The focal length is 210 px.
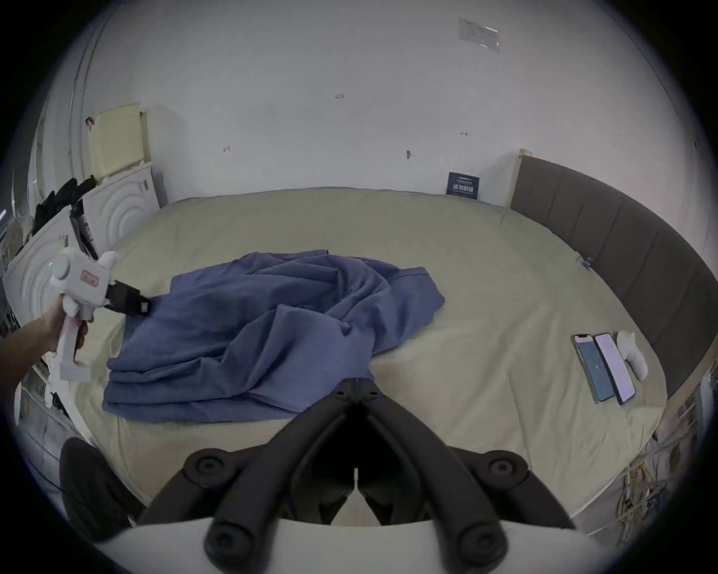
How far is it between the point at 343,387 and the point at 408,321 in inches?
7.13

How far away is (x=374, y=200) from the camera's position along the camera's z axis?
30.15 inches

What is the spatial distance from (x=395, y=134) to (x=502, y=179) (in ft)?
2.057

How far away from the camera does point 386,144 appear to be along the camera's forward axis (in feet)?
2.828

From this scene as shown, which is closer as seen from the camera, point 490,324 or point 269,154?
point 490,324

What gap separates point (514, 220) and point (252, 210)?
1001 millimetres

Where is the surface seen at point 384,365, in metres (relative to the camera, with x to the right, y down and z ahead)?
(0.031, 0.094, 0.243)

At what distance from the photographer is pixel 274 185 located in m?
1.003

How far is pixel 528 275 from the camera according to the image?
38.6 centimetres

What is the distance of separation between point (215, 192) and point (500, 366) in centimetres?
148.2

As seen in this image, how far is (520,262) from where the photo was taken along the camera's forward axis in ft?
1.407

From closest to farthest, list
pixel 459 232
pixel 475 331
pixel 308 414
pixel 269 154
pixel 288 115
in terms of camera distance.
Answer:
pixel 308 414 → pixel 475 331 → pixel 459 232 → pixel 288 115 → pixel 269 154

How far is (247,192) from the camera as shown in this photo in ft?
3.364

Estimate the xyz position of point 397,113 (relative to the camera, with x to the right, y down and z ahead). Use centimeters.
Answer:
(18.0, -80.8, 76.4)

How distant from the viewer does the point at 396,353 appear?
256 millimetres

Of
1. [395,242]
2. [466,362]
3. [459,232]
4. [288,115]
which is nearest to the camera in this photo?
[466,362]

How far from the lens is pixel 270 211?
66.1 centimetres

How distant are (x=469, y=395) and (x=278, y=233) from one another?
20.73 inches

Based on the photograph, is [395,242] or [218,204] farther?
[218,204]

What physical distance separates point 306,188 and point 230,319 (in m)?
0.911

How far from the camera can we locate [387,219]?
1.975 ft

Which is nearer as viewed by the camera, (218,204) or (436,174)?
(218,204)

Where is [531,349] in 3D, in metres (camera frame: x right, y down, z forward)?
(0.263, 0.096, 0.246)
